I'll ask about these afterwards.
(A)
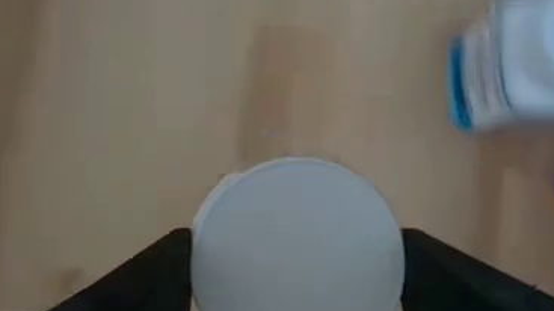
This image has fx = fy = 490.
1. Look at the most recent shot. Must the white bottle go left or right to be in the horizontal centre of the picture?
left
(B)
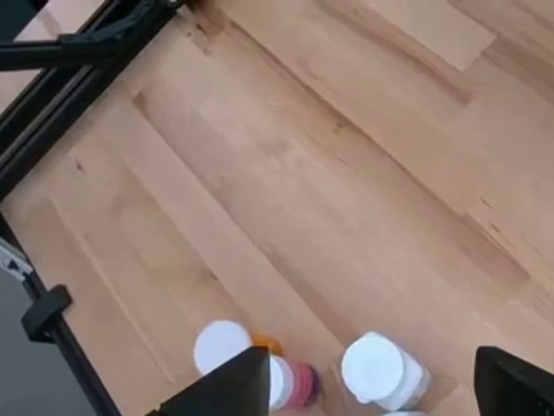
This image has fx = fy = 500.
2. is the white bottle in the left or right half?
right
